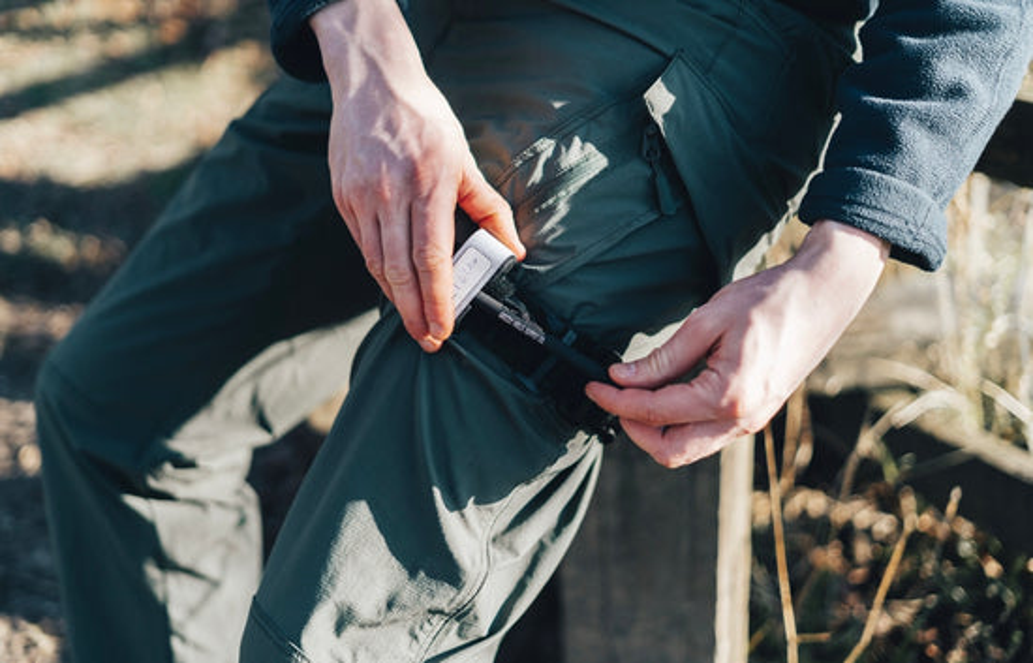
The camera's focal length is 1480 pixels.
Query: From the camera, how far is the jacket cuff @ column 879, row 213?
Result: around 0.848 metres
